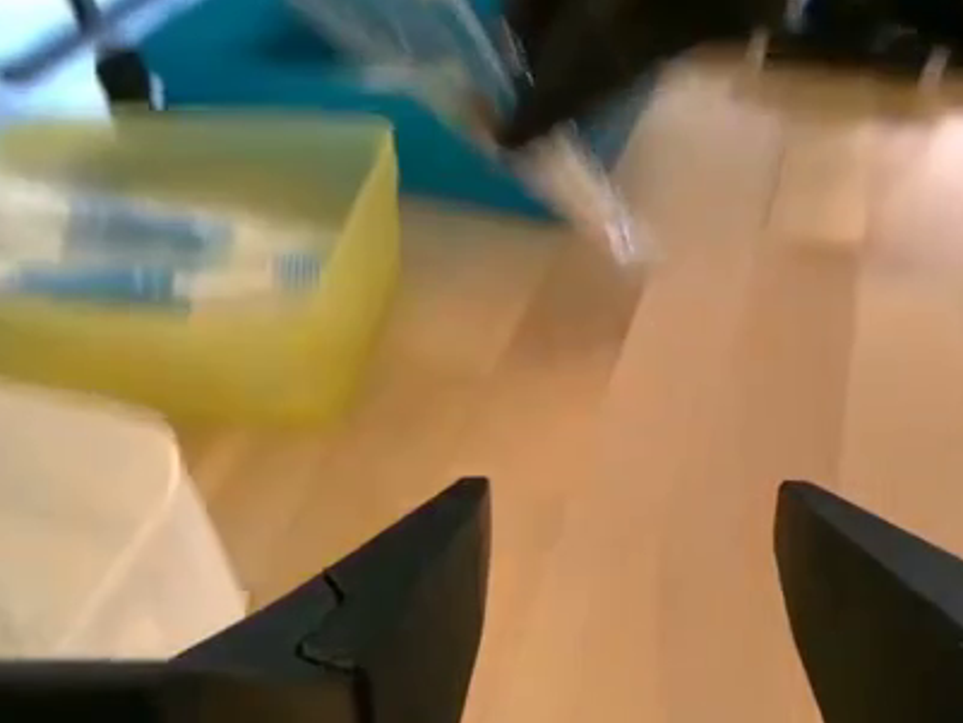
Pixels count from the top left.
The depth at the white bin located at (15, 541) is 27.2 cm.
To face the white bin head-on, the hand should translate 20.3 cm to the left and 9.2 cm down.
